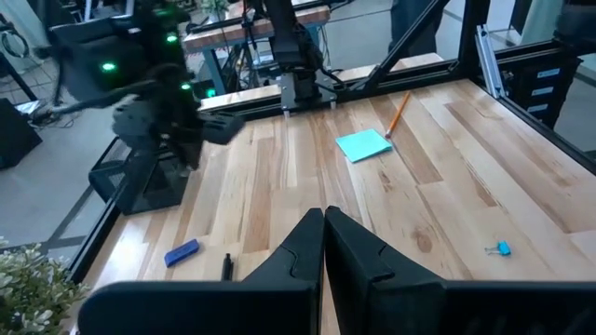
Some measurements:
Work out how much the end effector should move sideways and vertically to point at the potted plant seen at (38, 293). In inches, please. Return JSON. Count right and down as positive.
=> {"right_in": -9.2, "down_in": 5.2}
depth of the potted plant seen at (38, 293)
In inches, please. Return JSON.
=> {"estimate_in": 10.0}
